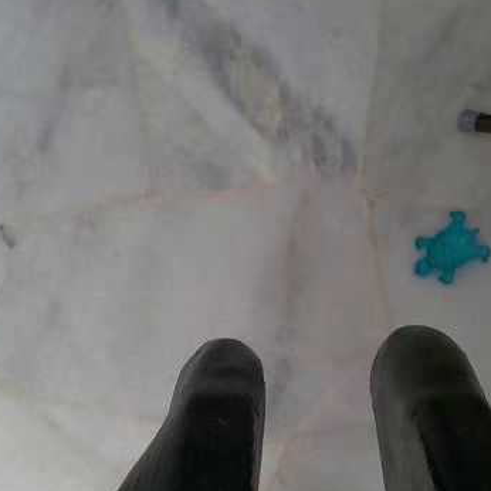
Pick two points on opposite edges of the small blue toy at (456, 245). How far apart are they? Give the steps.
Actual span ≈ 9.1 cm
Opposite edges: (418, 274), (479, 229)
Span in the image = sqrt((479 - 418)^2 + (274 - 229)^2) = 76 px
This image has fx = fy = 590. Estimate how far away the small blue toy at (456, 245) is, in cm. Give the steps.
Depth = focal length * actual span / span in the image = 590 * 9.1 / 76 = 70.6 cm
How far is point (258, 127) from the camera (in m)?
0.707
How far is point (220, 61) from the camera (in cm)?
71.6
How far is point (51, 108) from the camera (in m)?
0.701
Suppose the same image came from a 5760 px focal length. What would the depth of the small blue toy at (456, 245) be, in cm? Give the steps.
Depth = focal length * actual span / span in the image = 5760 * 9.1 / 76 = 689.7 cm
